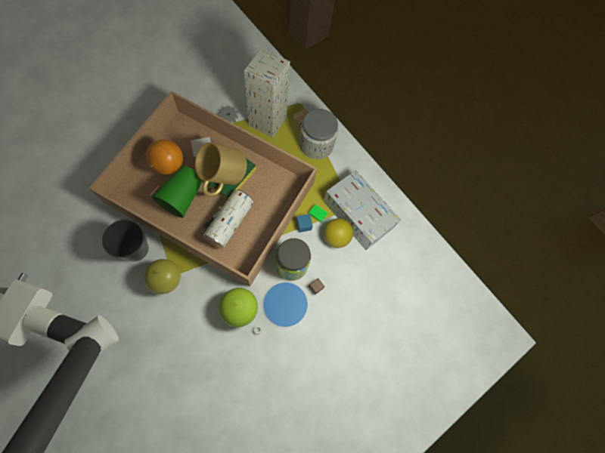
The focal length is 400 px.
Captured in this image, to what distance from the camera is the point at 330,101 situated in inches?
82.05

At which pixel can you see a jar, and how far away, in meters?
(293, 259), 0.822 meters

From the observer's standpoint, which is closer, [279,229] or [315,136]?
[279,229]

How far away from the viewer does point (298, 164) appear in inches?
37.24

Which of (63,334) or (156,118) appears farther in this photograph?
(156,118)

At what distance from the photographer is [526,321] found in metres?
1.773

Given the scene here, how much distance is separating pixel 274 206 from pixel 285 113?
0.249 metres

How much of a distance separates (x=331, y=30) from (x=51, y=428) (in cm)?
224.4

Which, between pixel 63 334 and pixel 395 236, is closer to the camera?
pixel 63 334

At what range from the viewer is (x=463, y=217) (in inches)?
75.59

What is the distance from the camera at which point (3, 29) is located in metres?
1.078

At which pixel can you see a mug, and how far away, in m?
(227,168), 0.862 m

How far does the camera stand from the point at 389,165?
198.3 centimetres

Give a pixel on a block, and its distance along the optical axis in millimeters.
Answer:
(318, 213), 953 millimeters

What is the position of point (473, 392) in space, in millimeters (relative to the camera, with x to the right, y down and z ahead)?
(365, 355, 858)

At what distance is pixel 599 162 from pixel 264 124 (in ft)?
6.449

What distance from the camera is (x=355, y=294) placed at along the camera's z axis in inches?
35.79

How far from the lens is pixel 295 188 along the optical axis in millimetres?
982

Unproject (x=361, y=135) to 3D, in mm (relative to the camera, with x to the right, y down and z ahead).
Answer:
(299, -459, 2030)

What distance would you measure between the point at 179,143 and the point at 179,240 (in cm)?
28.7

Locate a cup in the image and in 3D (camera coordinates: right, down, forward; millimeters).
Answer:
(178,191), at (-269, -76, 875)
